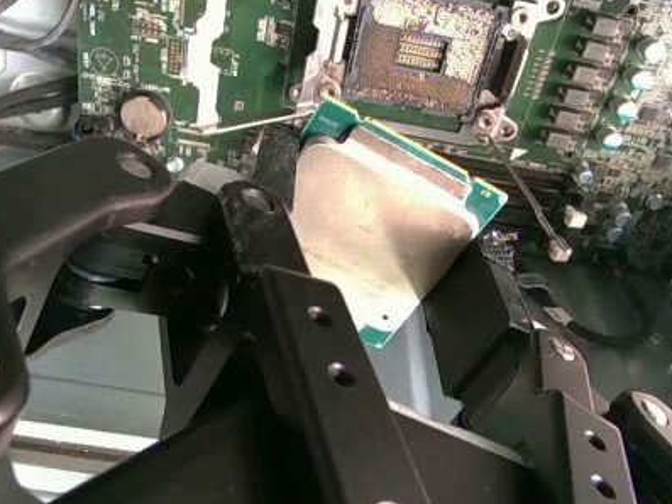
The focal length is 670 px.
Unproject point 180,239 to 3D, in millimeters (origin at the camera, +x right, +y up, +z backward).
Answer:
(-25, 2, -109)

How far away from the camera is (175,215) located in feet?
0.368

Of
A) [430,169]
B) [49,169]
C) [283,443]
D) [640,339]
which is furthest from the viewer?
[640,339]

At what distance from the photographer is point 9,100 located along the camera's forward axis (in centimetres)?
30.3

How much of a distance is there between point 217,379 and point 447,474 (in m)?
0.035

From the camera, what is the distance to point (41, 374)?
218 mm

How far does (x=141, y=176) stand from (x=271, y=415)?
47 millimetres

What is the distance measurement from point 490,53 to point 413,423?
223mm

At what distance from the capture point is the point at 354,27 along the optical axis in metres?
0.270

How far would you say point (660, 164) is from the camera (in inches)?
12.16

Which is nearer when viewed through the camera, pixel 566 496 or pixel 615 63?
pixel 566 496

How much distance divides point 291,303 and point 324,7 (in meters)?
0.203

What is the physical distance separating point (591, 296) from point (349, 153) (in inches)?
8.96

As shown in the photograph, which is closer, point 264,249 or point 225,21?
point 264,249

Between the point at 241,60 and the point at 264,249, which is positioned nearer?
the point at 264,249

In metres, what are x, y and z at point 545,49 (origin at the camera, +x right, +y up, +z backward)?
(0.088, 0.085, -0.279)

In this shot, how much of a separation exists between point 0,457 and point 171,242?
4.9 centimetres

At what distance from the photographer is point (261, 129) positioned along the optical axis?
302 millimetres

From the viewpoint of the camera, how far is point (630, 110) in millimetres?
286

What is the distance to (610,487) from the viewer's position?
8.7 centimetres

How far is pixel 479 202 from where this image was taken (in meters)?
0.142

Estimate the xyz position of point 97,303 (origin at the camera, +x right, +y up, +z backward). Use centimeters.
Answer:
(-3.8, -0.8, -10.7)

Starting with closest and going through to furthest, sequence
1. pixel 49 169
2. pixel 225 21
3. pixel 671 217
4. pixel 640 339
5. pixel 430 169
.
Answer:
1. pixel 49 169
2. pixel 430 169
3. pixel 225 21
4. pixel 640 339
5. pixel 671 217
